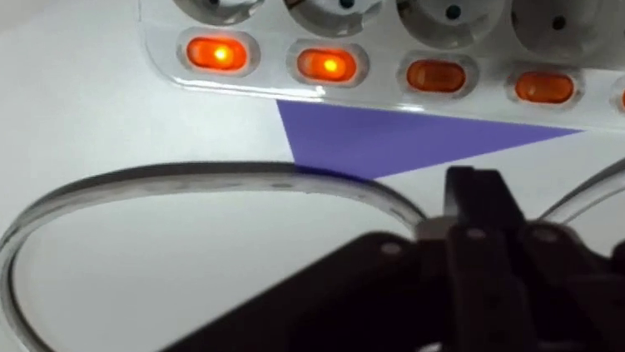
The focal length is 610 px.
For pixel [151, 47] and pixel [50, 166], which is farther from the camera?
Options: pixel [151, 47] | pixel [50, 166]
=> pixel [50, 166]
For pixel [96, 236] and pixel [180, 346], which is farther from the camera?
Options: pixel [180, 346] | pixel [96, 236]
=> pixel [96, 236]
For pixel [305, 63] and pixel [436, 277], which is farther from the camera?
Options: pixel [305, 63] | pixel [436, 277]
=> pixel [305, 63]
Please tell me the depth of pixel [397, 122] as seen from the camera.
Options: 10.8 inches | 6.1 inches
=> 10.8 inches
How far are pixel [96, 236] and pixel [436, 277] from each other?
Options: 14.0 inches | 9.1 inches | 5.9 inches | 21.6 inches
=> 9.1 inches
